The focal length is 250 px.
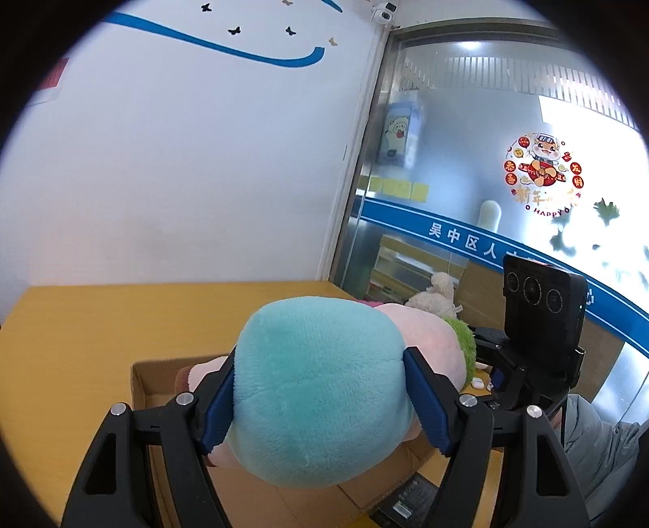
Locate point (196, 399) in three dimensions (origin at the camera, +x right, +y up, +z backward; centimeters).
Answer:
(-4.3, -4.0, -6.8)

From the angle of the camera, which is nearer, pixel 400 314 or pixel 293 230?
pixel 400 314

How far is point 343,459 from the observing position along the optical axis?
0.078 meters

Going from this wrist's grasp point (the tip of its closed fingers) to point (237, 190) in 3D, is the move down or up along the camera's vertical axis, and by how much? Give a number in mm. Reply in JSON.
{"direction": "up", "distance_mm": 342}

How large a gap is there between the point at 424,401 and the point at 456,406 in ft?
0.047

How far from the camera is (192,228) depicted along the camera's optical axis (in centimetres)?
73.2

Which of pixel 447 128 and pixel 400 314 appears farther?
pixel 447 128

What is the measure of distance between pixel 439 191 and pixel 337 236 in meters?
0.497

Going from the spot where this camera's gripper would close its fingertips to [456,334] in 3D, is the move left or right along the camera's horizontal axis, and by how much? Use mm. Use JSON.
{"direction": "right", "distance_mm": 83}

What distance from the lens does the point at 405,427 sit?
0.095 m

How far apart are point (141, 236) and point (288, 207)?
0.553 meters

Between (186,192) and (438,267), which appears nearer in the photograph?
(186,192)

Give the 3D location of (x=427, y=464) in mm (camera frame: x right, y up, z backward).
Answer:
(184, -339, -340)

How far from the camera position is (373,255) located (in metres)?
1.065

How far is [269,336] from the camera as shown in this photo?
8.7cm

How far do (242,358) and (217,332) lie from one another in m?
0.563

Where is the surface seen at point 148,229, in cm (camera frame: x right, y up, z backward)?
(-57.0, 16.1, -63.6)

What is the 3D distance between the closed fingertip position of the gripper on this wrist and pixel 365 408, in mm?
51

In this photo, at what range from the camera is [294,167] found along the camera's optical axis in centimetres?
87.0

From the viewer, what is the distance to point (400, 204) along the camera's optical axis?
94.0 cm

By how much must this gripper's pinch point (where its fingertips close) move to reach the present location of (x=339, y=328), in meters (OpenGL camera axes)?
(0.005, 0.016, 0.036)

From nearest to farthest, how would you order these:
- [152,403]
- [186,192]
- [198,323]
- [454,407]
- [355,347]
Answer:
[454,407]
[355,347]
[152,403]
[198,323]
[186,192]

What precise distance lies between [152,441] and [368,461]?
0.085 meters

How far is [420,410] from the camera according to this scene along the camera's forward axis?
81 millimetres

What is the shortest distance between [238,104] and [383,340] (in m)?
0.875

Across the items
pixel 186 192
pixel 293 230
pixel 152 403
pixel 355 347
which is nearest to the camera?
pixel 355 347

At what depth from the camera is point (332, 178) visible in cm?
98.8
